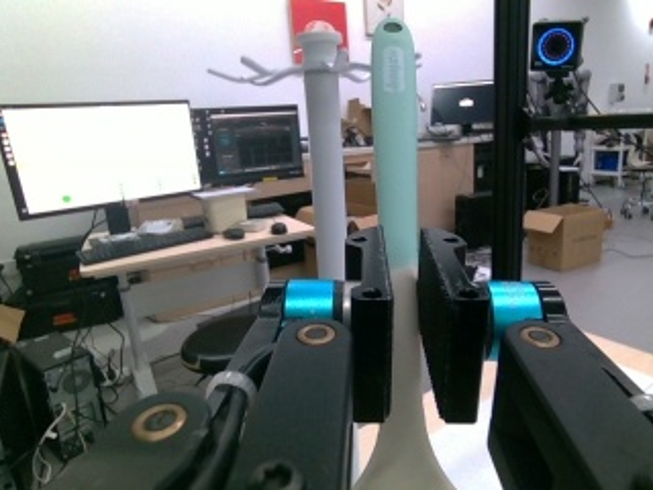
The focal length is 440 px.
1. Verify: the keyboard at (139, 243) has smaller depth from the camera than the spot at pixel (633, 321). Reply YES or NO.
YES
2. Depth-wise, which is further back, the desk at (180, 252) or the spot at pixel (611, 176)? Reply in plain English.
Of the two, the desk at (180, 252) and the spot at pixel (611, 176), the farther is the spot at pixel (611, 176).
3. I need to know which of the spot at pixel (72, 280) and the spot at pixel (164, 207) is farther from the camera. Reply in plain English.
Of the spot at pixel (72, 280) and the spot at pixel (164, 207), the one with the larger depth is the spot at pixel (72, 280).
4. Depth-wise, the spot at pixel (329, 170) or the spot at pixel (80, 407): which comes first? Reply in plain English.
Comparing the spot at pixel (329, 170) with the spot at pixel (80, 407), the nearer to the camera is the spot at pixel (329, 170).
5. I'd like the distance from the camera to the spot at pixel (223, 133). I need it in meters. A rough figure will do. Reply in plain English.
The depth of the spot at pixel (223, 133) is 1.9 metres.
6. Calculate the distance from the desk at (180, 252) to the keyboard at (139, 243). I need it in meters. A rough figure will do. Reply in plain English.
From the desk at (180, 252) to the keyboard at (139, 243) it is 0.2 metres.
7. How much distance lies between the spot at pixel (223, 133) and the spot at pixel (611, 176), point to point, in meters? A rough figure will do. Reply in plain English.
Measured point to point, the spot at pixel (223, 133) and the spot at pixel (611, 176) are 4.7 metres apart.
